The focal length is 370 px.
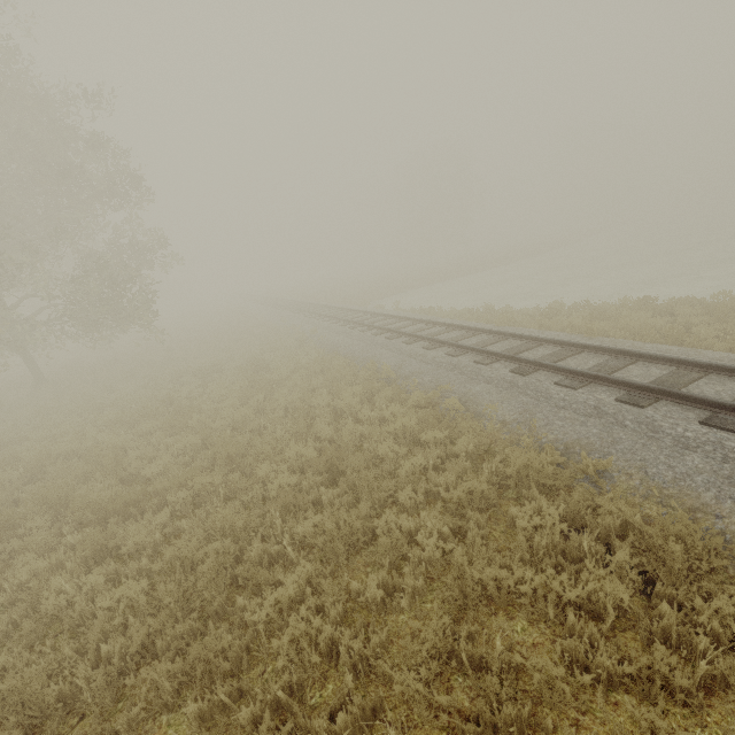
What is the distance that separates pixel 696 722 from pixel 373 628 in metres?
2.74

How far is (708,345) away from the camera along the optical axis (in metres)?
9.09

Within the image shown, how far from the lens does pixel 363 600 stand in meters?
4.25

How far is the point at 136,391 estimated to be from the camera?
609 inches

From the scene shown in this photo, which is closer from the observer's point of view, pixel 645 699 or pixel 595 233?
pixel 645 699

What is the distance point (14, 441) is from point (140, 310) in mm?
7116

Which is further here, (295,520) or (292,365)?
(292,365)

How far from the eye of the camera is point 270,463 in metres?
7.34

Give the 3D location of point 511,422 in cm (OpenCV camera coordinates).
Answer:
(275, 104, 701)

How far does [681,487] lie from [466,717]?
3.74 metres

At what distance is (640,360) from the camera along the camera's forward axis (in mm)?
7844

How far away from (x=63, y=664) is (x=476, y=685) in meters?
4.32

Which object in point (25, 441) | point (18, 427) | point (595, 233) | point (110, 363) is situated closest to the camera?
point (25, 441)

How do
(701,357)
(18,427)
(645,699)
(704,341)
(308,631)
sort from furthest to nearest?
(18,427), (704,341), (701,357), (308,631), (645,699)

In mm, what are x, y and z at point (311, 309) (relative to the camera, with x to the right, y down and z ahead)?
(-3931, -4093, 25938)

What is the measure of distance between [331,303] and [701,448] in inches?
1024

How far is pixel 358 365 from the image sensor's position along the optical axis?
12539 millimetres

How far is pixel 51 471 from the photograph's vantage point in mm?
8648

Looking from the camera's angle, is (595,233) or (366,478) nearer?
(366,478)

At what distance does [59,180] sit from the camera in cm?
1541

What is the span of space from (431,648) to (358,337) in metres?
12.6

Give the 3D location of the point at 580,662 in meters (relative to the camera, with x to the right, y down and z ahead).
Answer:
(1.91, 2.63, 3.29)
